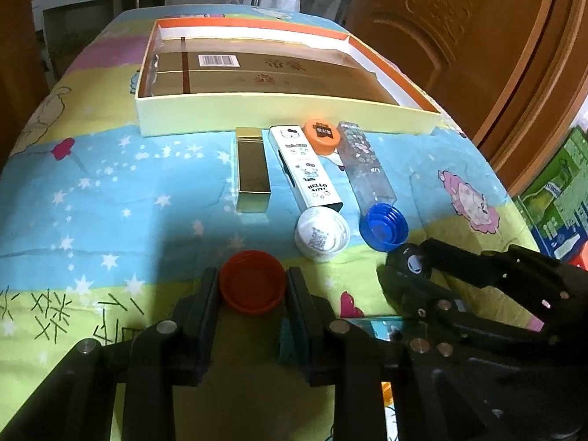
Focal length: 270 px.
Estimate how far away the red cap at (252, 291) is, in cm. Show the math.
True size ≈ 2.9 cm
Endpoints: (252, 250), (252, 314)
Apparent size = 314 - 250 = 64 px
Depth = focal length × true size / apparent size = 270 × 2.9 / 64 = 12.2 cm
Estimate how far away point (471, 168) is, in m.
0.24
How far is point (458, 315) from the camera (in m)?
0.08
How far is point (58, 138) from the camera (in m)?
0.17
